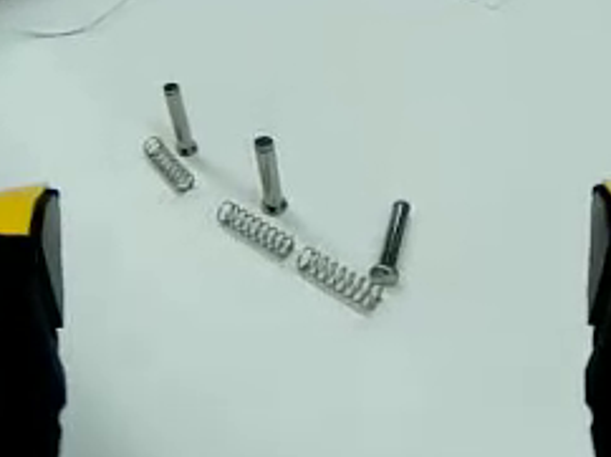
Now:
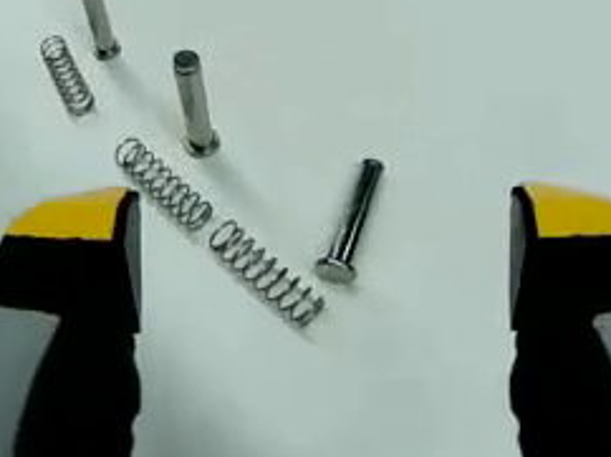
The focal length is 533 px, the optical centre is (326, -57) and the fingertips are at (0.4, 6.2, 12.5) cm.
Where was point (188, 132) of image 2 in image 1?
[264, 197]
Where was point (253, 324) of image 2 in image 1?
[333, 316]
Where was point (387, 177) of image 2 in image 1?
[414, 215]
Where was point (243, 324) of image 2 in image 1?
[326, 317]
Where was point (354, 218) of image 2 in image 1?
[393, 241]
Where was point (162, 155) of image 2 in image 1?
[252, 211]
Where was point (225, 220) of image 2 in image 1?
[304, 248]
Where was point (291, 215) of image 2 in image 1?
[344, 245]
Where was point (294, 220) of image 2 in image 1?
[347, 248]
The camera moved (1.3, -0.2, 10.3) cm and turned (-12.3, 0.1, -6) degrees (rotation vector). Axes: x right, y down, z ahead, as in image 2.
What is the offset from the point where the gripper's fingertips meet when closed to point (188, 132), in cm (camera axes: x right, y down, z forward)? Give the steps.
Same point in image 1: (264, 197)
Lens distortion: too large to triangulate
Estimated depth ≈ 22.5 cm
Right of the camera ≈ -6.3 cm
Down from the camera ≈ 8.6 cm
Offset = (right, down, depth) - fingertips = (-6.3, 8.6, 22.5) - (0.4, 6.2, 12.5) = (-6.7, 2.4, 10.0) cm
If I closed now, would that point be between the fingertips? no
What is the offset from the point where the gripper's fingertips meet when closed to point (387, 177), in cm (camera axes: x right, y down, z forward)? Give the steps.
Same point in image 1: (414, 215)
Lens distortion: too large to triangulate
Estimated depth ≈ 22.5 cm
Right of the camera ≈ 2.8 cm
Down from the camera ≈ 10.7 cm
Offset = (right, down, depth) - fingertips = (2.8, 10.7, 22.5) - (0.4, 6.2, 12.5) = (2.4, 4.5, 10.0) cm
If I closed now, would that point be between the fingertips? no
